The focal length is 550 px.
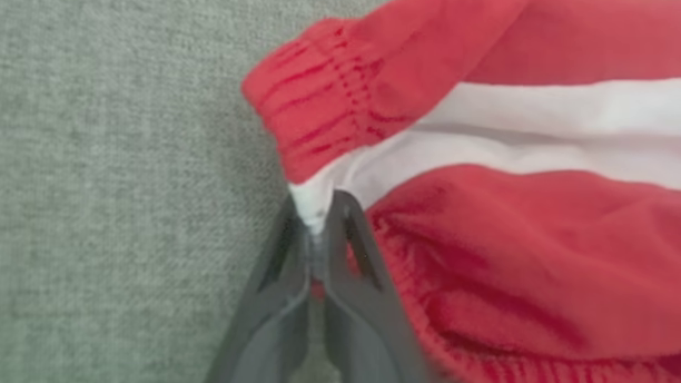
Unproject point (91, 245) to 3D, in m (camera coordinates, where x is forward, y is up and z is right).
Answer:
(0.088, -0.009, -0.041)

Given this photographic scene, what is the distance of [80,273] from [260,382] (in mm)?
39

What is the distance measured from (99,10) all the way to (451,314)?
0.094 m

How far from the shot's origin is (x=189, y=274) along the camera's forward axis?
94 mm

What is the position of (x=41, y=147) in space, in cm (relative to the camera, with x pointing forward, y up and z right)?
(9.1, 0.8, -5.1)

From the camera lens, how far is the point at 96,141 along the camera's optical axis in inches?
3.76

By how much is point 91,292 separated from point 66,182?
2.0cm

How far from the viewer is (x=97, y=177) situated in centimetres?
9.3

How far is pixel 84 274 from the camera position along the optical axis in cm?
8.6

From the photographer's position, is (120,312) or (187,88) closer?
(120,312)

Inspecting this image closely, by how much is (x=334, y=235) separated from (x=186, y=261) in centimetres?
2.7

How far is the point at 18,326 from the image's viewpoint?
0.258 feet

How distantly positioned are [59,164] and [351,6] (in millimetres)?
86

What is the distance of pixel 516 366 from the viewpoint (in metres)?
0.114

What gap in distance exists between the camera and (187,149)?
103 millimetres

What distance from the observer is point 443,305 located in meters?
0.110

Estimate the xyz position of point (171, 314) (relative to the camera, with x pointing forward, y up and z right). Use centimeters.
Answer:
(9.0, -2.1, -2.8)

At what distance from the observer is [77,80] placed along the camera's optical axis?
9.9 centimetres

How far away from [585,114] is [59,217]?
0.124 m
